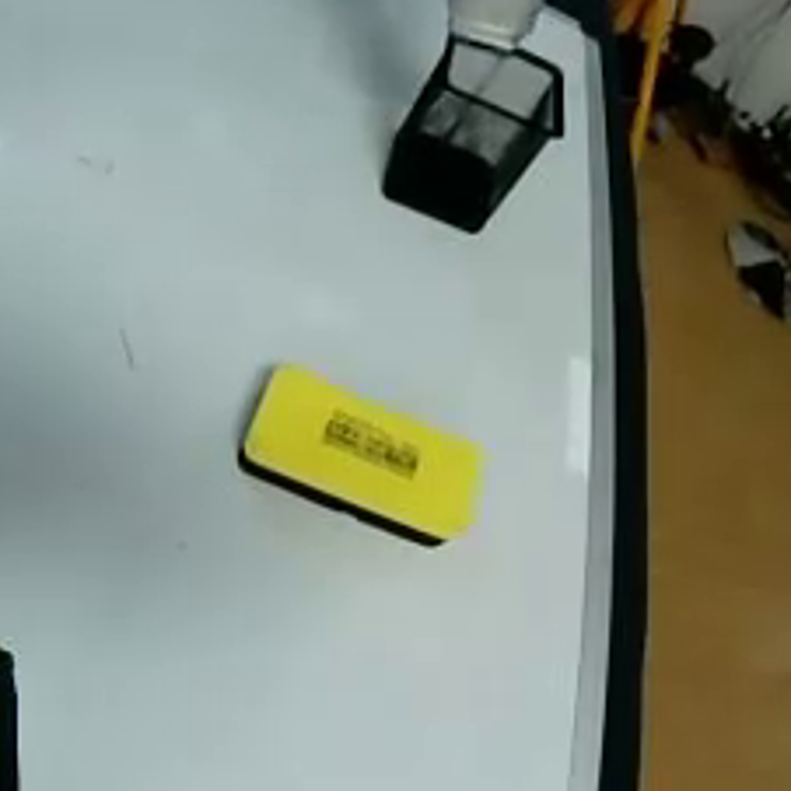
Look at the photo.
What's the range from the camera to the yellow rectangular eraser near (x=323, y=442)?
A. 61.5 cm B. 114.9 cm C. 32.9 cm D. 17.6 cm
C.
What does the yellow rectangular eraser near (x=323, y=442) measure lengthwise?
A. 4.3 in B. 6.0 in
A.
